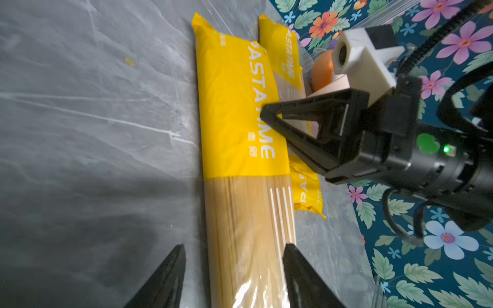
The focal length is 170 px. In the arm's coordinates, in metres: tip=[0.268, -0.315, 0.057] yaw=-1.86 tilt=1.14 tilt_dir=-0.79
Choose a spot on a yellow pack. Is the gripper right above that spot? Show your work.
Yellow pack: pixel (244, 148)
Going straight down, the gripper lands at: (187, 253)
Offset right in the image ≈ 0.022 m
Offset up in the image ≈ 0.074 m
Image right, in the arm's axes = (cos(yaw), sin(yaw)) = (cos(-1.86), sin(-1.86)) = (-0.285, -0.958)
Image up, in the arm's axes = (-sin(yaw), cos(yaw)) = (0.958, -0.285)
Move = offset right * image right + offset up * image up = 0.022 * (-0.285, -0.958) + 0.074 * (0.958, -0.285) = (0.065, -0.042) m
New position = tip + move = (0.268, -0.315) + (0.065, -0.042) = (0.333, -0.357) m
Distance to move = sqrt(0.065^2 + (-0.042)^2) = 0.077 m
Lined up (within 0.02 m)? 0.077 >= 0.02, so no
